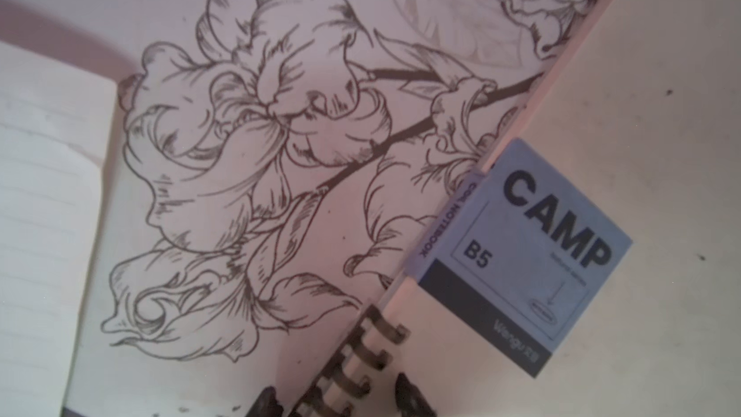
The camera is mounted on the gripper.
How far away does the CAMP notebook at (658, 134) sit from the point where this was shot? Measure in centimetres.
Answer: 10.3 cm.
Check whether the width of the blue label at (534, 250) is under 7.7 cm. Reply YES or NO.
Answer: YES.
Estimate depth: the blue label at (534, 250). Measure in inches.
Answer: 4.0 in.
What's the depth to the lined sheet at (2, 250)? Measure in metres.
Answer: 0.089 m.
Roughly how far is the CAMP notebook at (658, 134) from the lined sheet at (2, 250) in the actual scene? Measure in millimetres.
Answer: 213 mm.
